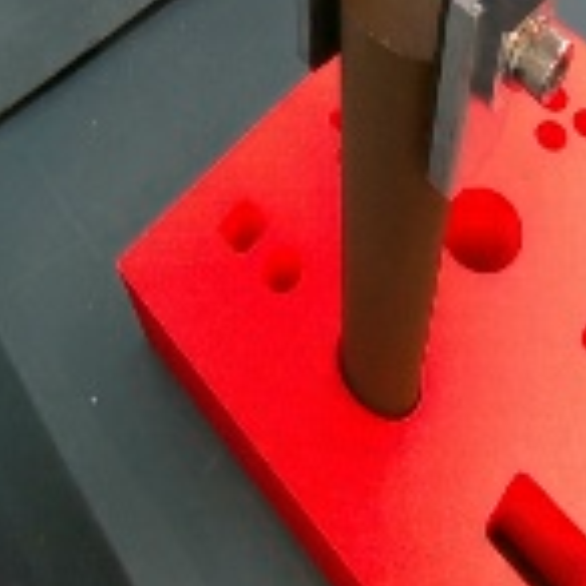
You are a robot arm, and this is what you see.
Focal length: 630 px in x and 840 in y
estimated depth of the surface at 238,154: 29 centimeters
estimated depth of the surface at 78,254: 34 centimeters
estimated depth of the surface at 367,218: 17 centimeters
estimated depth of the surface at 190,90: 38 centimeters
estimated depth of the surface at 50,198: 36 centimeters
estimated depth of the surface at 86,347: 32 centimeters
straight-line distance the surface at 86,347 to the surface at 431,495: 18 centimeters
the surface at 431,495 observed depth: 22 centimeters
